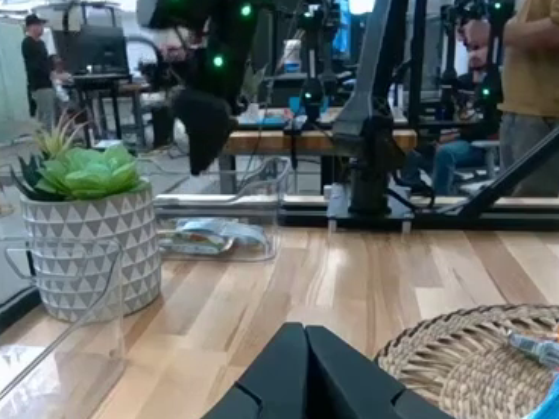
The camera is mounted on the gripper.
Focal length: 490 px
the potted plant seen at (88, 198) L/R: Left.
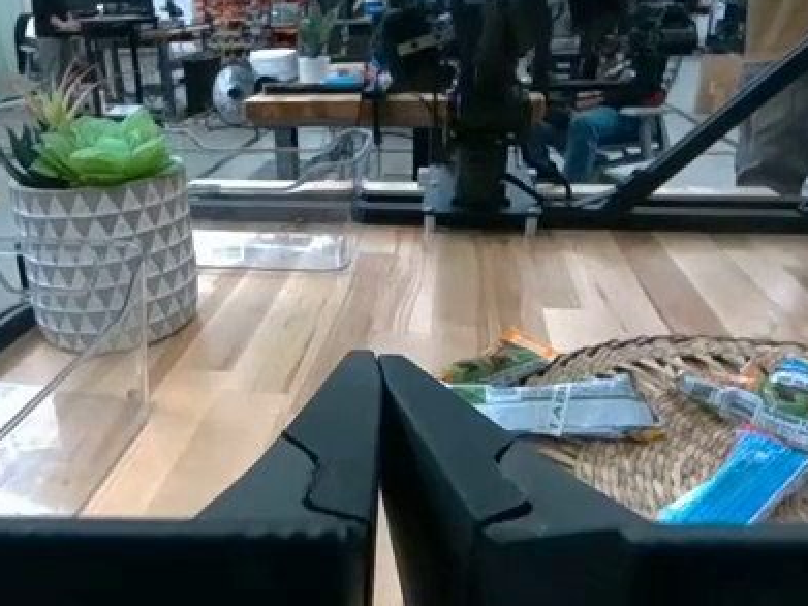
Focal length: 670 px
the potted plant seen at (98, 174) L/R: Left.
